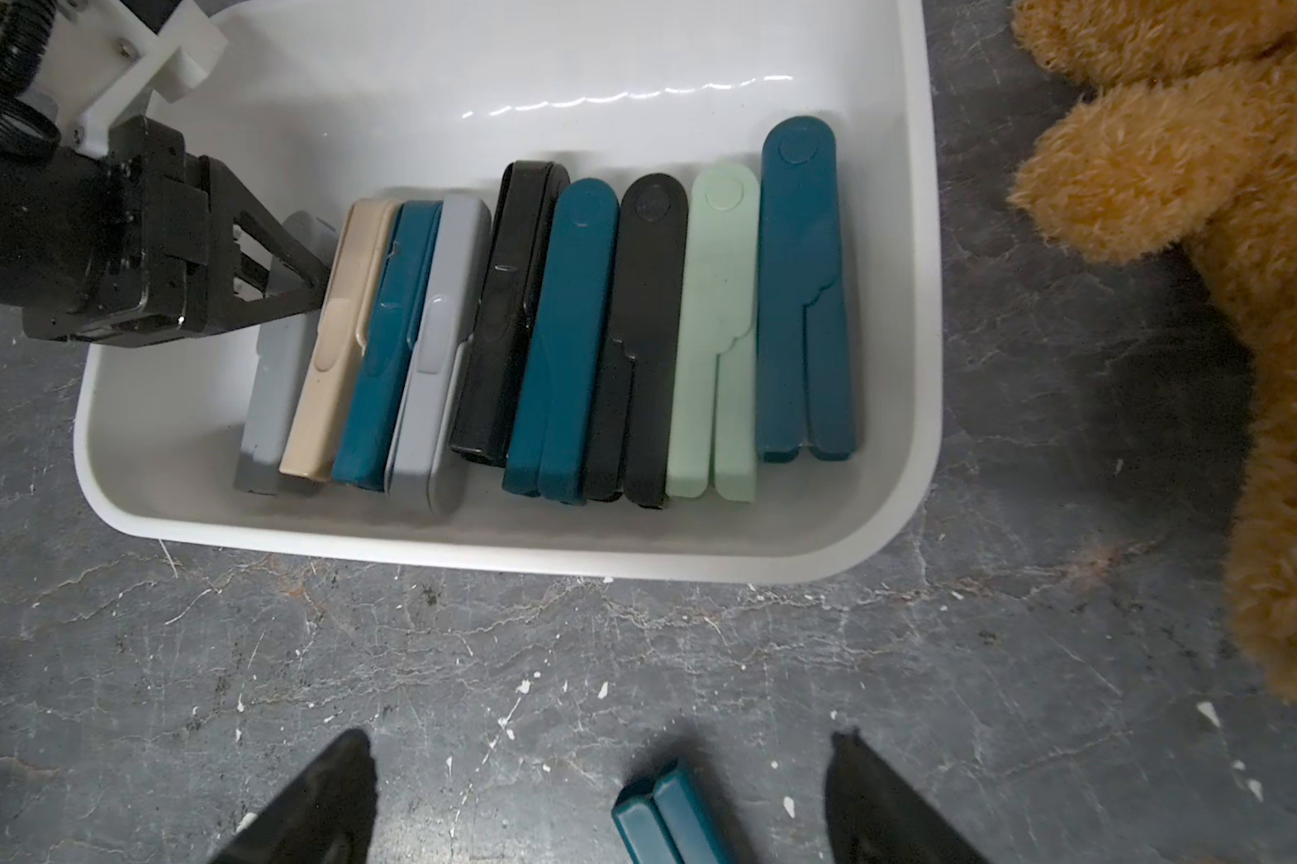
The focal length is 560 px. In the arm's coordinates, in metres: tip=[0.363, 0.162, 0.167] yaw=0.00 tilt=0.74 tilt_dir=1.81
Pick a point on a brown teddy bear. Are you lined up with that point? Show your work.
Brown teddy bear: at (1244, 145)
Going straight down, the gripper lands at: (684, 658)
Gap right in the picture ≈ 0.188 m
Gap up in the picture ≈ 0.157 m
Picture right, in the arm's axes = (cos(yaw), sin(yaw)) = (cos(0.00), sin(0.00)) = (1.000, 0.000)
Picture up, in the arm's axes = (-sin(yaw), cos(yaw)) = (0.000, 1.000)
Move = gap right · picture right + gap up · picture up = 0.188 · (1.000, 0.000) + 0.157 · (0.000, 1.000) = (0.188, 0.157) m
New position = tip + move = (0.363, 0.162) + (0.188, 0.157) = (0.551, 0.319) m
Distance to move = √(0.188² + 0.157²) = 0.245 m
Lined up (within 0.02 m)? 0.245 ≥ 0.02, so no
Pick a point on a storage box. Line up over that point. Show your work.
Storage box: at (616, 59)
Going straight down, the gripper lands at: (684, 658)
Gap right in the picture ≈ -0.024 m
Gap up in the picture ≈ 0.263 m
Picture right, in the arm's axes = (cos(yaw), sin(yaw)) = (cos(0.00), sin(0.00)) = (1.000, 0.000)
Picture up, in the arm's axes = (-sin(yaw), cos(yaw)) = (0.000, 1.000)
Move = gap right · picture right + gap up · picture up = -0.024 · (1.000, 0.000) + 0.263 · (0.000, 1.000) = (-0.024, 0.263) m
New position = tip + move = (0.363, 0.162) + (-0.024, 0.263) = (0.339, 0.425) m
Distance to move = √((-0.024)² + 0.263²) = 0.264 m
Already lined up (within 0.02 m)? 0.264 ≥ 0.02, so no
